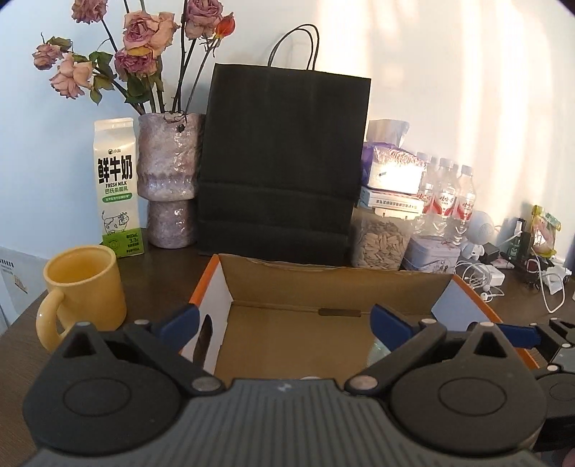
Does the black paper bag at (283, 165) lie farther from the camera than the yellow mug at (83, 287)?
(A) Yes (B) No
(A) Yes
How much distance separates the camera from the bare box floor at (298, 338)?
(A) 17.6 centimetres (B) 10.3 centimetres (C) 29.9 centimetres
(C) 29.9 centimetres
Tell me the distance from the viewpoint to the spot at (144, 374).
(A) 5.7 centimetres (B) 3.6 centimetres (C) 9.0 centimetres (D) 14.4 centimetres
(A) 5.7 centimetres
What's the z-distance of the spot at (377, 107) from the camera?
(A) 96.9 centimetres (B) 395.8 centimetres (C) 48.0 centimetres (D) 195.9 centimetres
(C) 48.0 centimetres
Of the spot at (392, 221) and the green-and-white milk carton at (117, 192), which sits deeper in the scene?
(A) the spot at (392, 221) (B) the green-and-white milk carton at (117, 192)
(A) the spot at (392, 221)
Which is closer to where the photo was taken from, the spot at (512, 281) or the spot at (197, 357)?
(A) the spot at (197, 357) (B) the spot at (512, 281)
(A) the spot at (197, 357)
